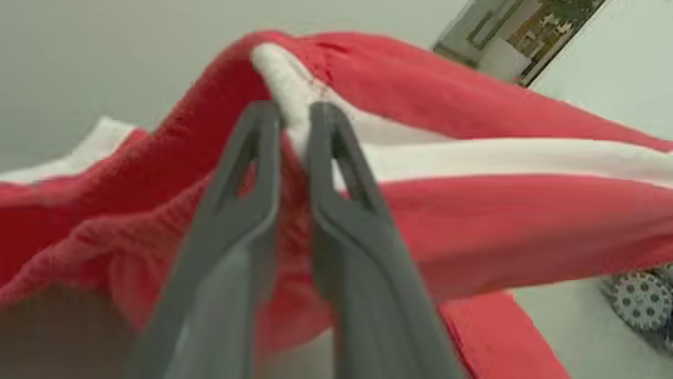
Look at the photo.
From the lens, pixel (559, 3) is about 3.96 m away.
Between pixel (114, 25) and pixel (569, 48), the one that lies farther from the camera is pixel (569, 48).
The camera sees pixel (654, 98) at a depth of 3.54 m.
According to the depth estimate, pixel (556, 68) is 3.86 m from the camera.
